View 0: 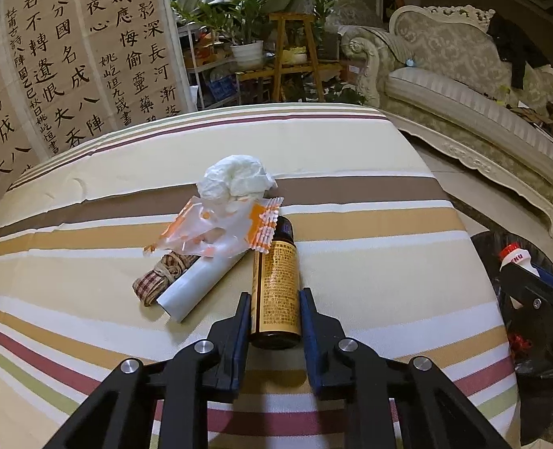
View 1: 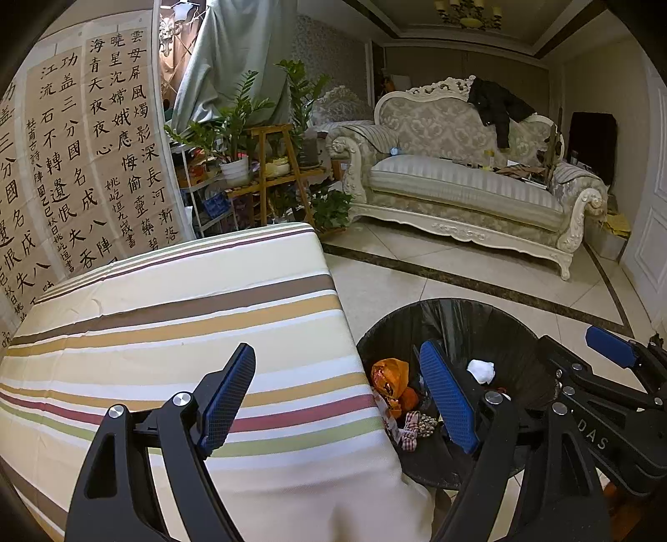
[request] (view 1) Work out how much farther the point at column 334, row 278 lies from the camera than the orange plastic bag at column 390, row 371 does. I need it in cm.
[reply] 102.8
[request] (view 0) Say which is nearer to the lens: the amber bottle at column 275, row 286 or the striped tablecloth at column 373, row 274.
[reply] amber bottle
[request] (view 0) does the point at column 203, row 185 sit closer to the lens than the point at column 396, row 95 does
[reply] yes
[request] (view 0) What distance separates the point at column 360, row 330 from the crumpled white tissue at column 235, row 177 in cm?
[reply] 11.0
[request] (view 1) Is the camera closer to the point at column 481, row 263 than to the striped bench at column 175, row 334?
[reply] no
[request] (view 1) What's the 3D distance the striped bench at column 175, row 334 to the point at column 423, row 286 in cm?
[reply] 115.9
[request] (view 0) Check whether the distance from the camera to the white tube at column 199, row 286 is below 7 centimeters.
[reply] no
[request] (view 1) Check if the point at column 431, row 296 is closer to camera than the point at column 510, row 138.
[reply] yes
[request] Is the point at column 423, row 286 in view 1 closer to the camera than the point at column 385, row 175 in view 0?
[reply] no
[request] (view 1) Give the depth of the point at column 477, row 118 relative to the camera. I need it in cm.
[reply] 141.7
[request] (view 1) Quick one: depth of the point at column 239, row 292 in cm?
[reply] 28.2
